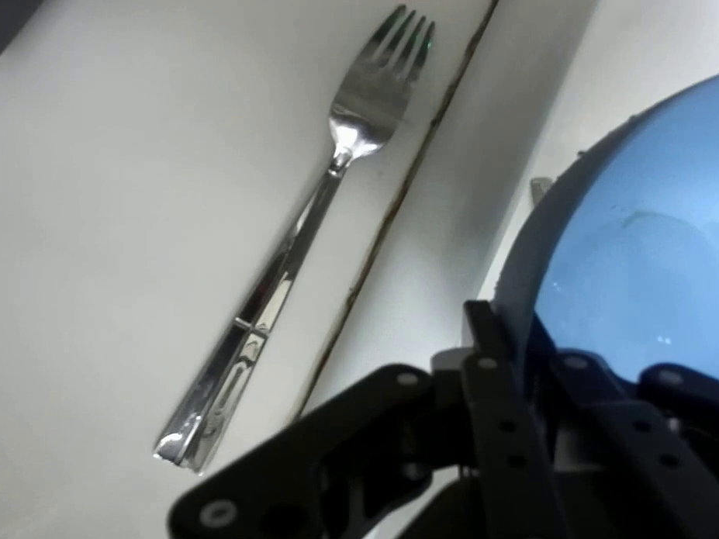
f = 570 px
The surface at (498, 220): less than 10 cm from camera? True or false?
false
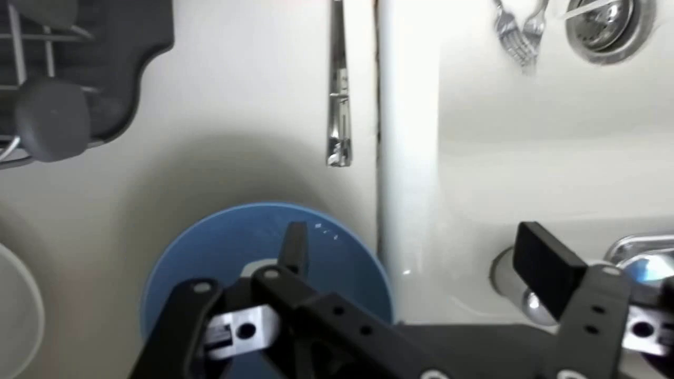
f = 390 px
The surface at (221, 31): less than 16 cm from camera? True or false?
false
